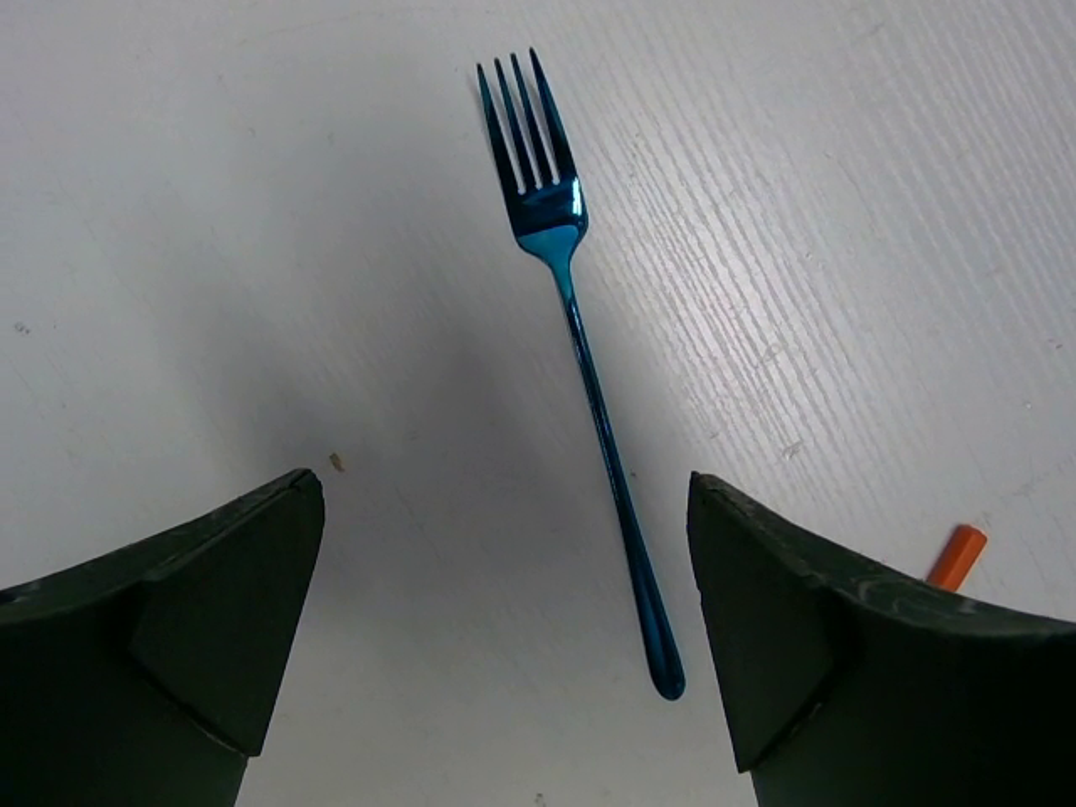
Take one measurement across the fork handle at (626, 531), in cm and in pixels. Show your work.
Real size ≈ 14.0 cm
Edge pixels: (566, 320), (674, 698)
Size in pixels = √((674 − 566)² + (698 − 320)²) = 393 px
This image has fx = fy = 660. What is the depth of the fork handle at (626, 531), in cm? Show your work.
Distance from the camera = focal length × real size / size in pixels = 660 × 14.0 / 393 = 23.5 cm
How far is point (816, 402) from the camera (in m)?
0.211
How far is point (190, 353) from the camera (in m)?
0.226
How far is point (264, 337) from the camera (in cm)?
22.3
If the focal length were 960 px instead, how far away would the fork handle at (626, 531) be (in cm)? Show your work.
Distance from the camera = focal length × real size / size in pixels = 960 × 14.0 / 393 = 34.2 cm
